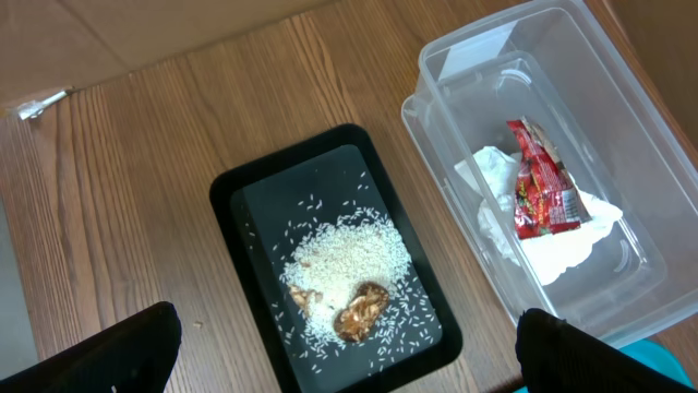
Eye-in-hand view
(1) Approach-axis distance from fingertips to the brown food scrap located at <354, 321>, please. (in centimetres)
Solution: approximately 21.2 cm
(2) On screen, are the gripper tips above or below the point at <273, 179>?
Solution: below
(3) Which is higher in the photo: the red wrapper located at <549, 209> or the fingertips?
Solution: the red wrapper located at <549, 209>
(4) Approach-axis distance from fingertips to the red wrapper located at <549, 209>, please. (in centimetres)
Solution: approximately 24.8 cm
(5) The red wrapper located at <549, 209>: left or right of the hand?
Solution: right
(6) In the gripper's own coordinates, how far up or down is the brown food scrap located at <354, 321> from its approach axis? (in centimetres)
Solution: 21.4 cm down
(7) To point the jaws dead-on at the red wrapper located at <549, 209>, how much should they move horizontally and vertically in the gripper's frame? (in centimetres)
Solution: 20.3 cm right / 9.6 cm down
